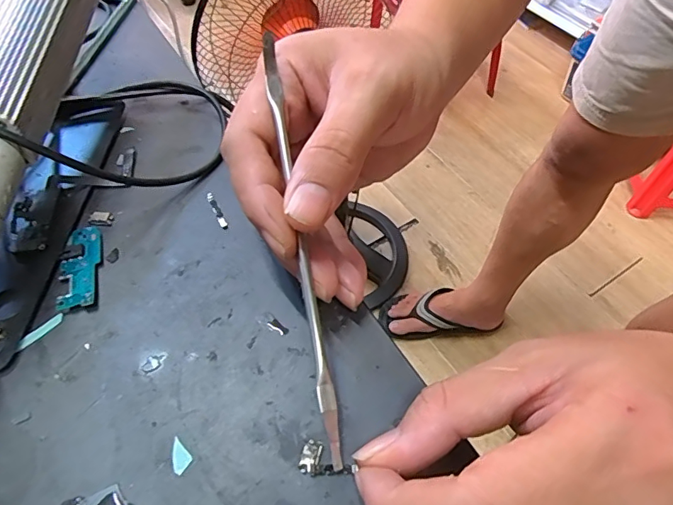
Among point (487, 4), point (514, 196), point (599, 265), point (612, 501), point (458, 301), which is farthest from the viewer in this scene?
point (599, 265)

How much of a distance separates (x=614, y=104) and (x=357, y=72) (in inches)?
19.91

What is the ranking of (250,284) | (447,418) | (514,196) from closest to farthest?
(447,418), (250,284), (514,196)

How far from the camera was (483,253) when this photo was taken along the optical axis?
116.3 cm

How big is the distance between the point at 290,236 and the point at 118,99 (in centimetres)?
16.2

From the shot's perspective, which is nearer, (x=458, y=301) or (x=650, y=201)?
(x=458, y=301)

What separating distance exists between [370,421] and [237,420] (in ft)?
0.165

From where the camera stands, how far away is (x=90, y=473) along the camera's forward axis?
0.557 ft

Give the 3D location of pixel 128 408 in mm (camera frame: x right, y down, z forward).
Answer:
(-80, 60, 183)

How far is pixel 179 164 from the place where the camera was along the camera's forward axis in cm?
25.6

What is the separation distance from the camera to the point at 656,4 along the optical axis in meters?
0.484

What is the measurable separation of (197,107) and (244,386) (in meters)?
0.176

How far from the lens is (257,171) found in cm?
18.4

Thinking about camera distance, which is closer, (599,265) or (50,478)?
(50,478)

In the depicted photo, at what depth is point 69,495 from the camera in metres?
0.166

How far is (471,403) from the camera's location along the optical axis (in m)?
0.162

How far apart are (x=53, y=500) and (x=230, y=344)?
79 millimetres

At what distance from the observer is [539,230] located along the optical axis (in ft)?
2.645

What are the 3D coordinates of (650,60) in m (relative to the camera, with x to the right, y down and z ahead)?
(0.335, -0.205, 0.510)

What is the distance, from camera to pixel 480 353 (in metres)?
1.016

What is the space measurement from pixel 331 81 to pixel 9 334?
0.556ft

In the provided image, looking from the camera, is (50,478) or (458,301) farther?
(458,301)

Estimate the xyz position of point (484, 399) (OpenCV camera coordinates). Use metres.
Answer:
(0.050, 0.050, 0.163)
